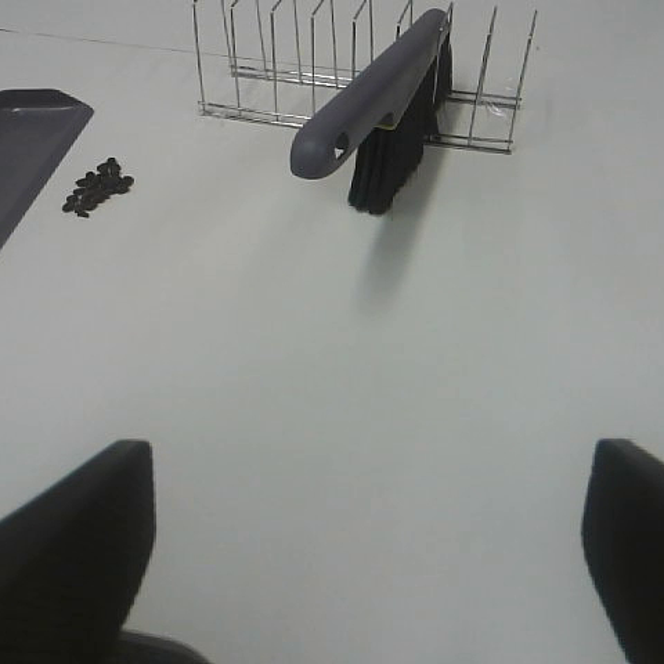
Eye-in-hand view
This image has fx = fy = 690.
Give the along-axis distance from the fingertip plane to the brush seen at column 381, row 116. [centimetres] A rough figure will do.
39 cm
In this wrist-cam shot, is the brush seen at column 381, row 116 on the left or the right side of the fingers?
right
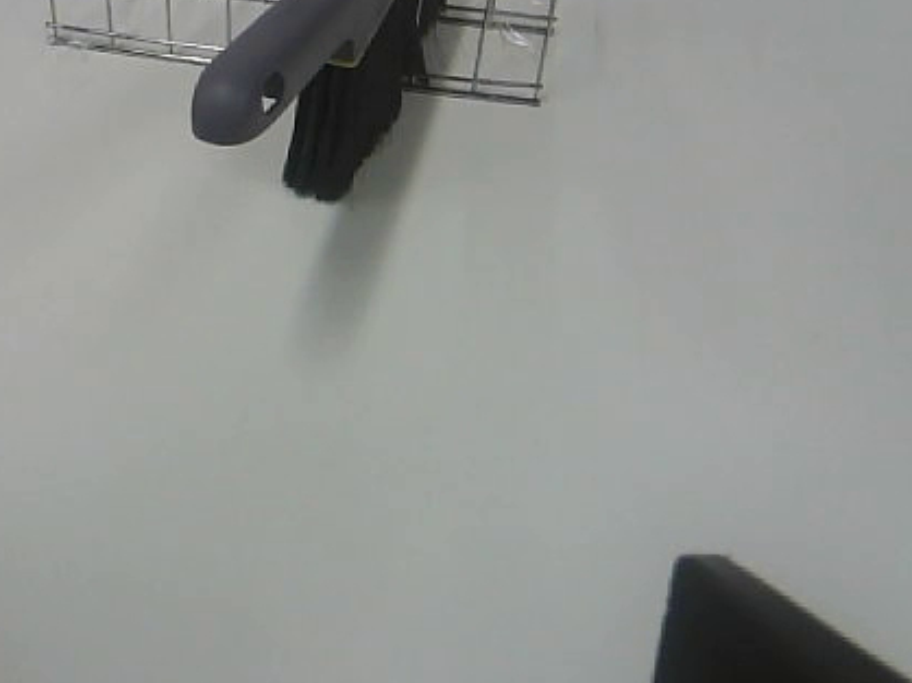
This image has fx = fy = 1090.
Give the along-axis distance from the fingertip plane to the brush seen at column 334, row 46. [centimetres] A rough figure will do.
39 cm
In this wrist-cam shot, is the brush seen at column 334, row 46 on the left or the right side of the fingers?
right
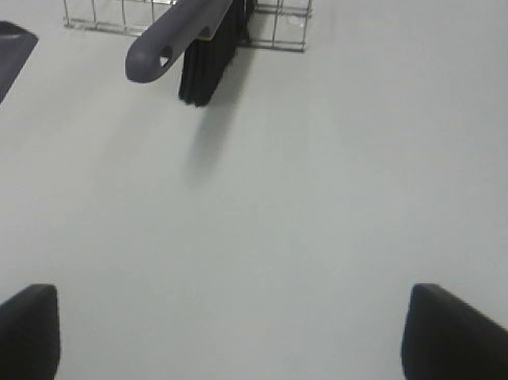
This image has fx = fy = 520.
Give the along-axis distance from the fingertip plane to the brush seen at column 206, row 26. [centimetres] A rough figure will do.
40 cm
In this wrist-cam shot, is the brush seen at column 206, row 26 on the left or the right side of the fingers?
left
